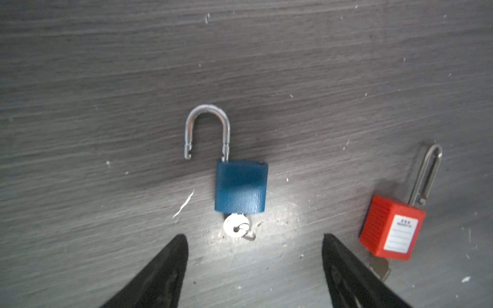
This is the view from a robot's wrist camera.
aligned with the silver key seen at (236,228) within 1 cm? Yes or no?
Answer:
No.
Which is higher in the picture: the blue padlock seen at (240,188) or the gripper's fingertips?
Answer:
The blue padlock seen at (240,188).
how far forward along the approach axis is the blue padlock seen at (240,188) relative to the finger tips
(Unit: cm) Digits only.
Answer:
3.6
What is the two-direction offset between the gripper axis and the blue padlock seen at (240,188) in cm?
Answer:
0.8 left; 0.8 up
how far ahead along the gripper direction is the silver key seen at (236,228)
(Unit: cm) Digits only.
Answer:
3.3
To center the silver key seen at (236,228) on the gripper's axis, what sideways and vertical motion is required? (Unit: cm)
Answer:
1.2 left; 2.6 down
